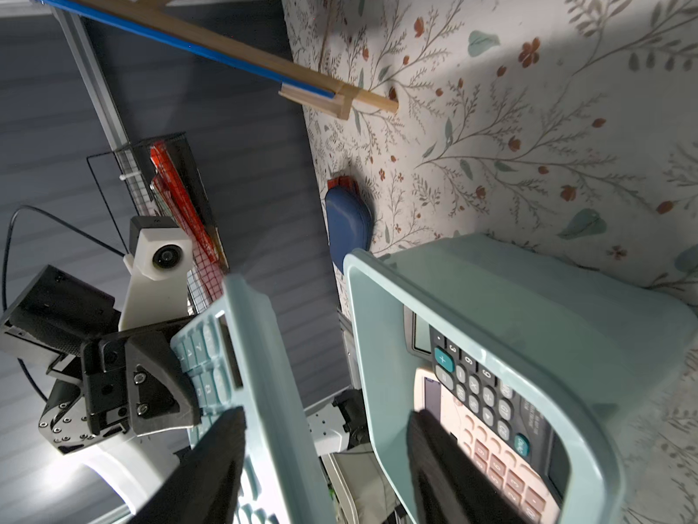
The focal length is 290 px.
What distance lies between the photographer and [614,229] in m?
0.22

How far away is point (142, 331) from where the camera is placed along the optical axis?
8.65 inches

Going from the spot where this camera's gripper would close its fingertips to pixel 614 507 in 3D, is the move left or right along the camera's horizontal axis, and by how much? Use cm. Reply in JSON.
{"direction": "right", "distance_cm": 10.4}

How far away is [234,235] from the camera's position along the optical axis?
0.68 metres

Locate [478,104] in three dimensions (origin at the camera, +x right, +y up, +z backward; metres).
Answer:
(0.116, 0.133, -0.272)

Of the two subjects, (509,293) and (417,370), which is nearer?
(509,293)

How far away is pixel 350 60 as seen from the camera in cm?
42.4

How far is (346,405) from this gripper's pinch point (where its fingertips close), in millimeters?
526

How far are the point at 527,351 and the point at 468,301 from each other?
0.05 m

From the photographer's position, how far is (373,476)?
0.82 m

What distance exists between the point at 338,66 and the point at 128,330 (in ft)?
1.44

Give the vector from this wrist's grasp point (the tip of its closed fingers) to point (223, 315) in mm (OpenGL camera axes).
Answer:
(-57, 24, -49)

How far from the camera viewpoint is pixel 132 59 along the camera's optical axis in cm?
51.0

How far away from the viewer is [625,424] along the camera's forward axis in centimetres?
13.0

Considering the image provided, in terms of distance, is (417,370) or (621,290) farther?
(417,370)

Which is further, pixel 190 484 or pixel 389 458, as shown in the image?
pixel 389 458

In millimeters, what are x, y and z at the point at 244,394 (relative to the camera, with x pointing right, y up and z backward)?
(-48, -56, -131)

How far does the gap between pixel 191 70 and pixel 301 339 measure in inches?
25.75

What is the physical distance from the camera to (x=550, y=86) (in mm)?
219

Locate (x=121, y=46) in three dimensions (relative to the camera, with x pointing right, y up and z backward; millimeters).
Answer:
(-415, 365, -498)

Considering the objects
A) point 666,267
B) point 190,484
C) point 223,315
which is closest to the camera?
point 190,484

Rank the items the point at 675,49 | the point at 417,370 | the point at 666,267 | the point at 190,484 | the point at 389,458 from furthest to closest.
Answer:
the point at 389,458 > the point at 417,370 > the point at 666,267 > the point at 675,49 > the point at 190,484

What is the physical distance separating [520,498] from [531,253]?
8.72 inches

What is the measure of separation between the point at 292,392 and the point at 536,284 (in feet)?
0.60

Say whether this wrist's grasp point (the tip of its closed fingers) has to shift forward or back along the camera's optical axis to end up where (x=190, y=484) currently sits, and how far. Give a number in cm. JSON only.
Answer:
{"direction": "back", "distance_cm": 3.4}

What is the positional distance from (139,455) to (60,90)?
57.5 cm

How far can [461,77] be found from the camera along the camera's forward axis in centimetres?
27.9
